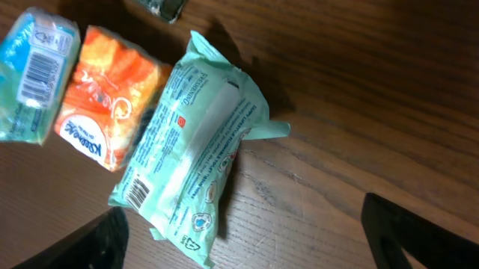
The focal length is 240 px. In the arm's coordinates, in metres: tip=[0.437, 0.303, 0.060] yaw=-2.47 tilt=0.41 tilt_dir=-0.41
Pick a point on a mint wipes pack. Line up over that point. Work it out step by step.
Mint wipes pack: at (212, 113)
Where the gripper would land: (257, 180)
Offset right in the image ≈ -0.019 m
Offset up in the image ≈ 0.043 m
Image right, in the arm's axes = (cos(yaw), sin(yaw)) = (cos(-2.47), sin(-2.47)) = (-0.783, -0.622)
Image up, in the arm's axes = (-sin(yaw), cos(yaw)) = (0.622, -0.783)
Move = offset right * image right + offset up * image up = -0.019 * (-0.783, -0.622) + 0.043 * (0.622, -0.783) = (0.042, -0.022) m
Goal = tip + move = (0.437, 0.303) + (0.042, -0.022) = (0.479, 0.281) m
Distance to move = sqrt(0.042^2 + (-0.022)^2) = 0.047 m
Lined up before the move (within 0.02 m)? 0.047 >= 0.02, so no
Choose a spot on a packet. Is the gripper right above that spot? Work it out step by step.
Packet: at (118, 79)
Where the gripper would land: (257, 180)
Offset right in the image ≈ -0.076 m
Offset up in the image ≈ 0.062 m
Image right, in the arm's axes = (cos(yaw), sin(yaw)) = (cos(-2.47), sin(-2.47)) = (-0.783, -0.622)
Image up, in the arm's axes = (-sin(yaw), cos(yaw)) = (0.622, -0.783)
Move = offset right * image right + offset up * image up = -0.076 * (-0.783, -0.622) + 0.062 * (0.622, -0.783) = (0.098, -0.001) m
Goal = tip + move = (0.437, 0.303) + (0.098, -0.001) = (0.535, 0.302) m
Distance to move = sqrt(0.098^2 + (-0.001)^2) = 0.098 m
Lined up (within 0.02 m)? 0.098 >= 0.02, so no
